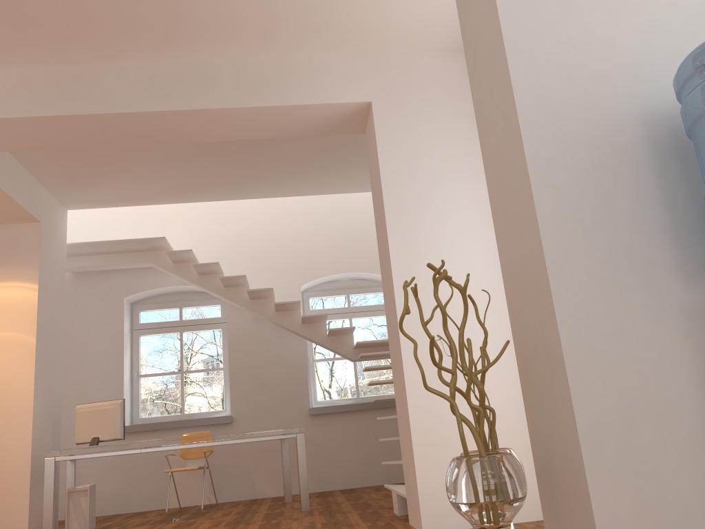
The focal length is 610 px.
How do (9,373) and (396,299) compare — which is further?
(9,373)

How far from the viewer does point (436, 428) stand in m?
3.92

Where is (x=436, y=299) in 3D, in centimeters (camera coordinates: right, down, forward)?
(24, 10, 172)

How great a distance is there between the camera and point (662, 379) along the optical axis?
5.26ft

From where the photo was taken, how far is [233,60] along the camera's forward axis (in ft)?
14.9

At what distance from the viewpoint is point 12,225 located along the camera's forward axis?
6.13 m

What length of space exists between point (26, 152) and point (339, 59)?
3.08 m

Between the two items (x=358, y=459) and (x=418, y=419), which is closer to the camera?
(x=418, y=419)

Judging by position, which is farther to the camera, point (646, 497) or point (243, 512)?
point (243, 512)

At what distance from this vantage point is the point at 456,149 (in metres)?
4.49

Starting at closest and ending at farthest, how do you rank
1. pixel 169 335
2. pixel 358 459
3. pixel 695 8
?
pixel 695 8
pixel 358 459
pixel 169 335

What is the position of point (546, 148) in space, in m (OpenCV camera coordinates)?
(0.56, -0.34, 1.77)

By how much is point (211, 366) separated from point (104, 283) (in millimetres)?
2524

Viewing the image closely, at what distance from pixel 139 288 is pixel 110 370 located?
110 cm

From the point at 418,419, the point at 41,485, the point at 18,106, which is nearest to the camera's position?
the point at 418,419

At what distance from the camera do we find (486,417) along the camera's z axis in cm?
184

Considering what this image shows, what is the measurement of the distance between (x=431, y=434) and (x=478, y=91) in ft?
8.07

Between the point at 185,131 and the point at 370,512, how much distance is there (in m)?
3.41

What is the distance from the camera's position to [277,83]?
14.8 ft

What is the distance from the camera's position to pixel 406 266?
13.8 ft

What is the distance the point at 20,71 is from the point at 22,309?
8.23 ft

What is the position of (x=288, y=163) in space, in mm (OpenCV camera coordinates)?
(-661, -1047, 6337)

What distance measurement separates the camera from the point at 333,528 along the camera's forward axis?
4351mm
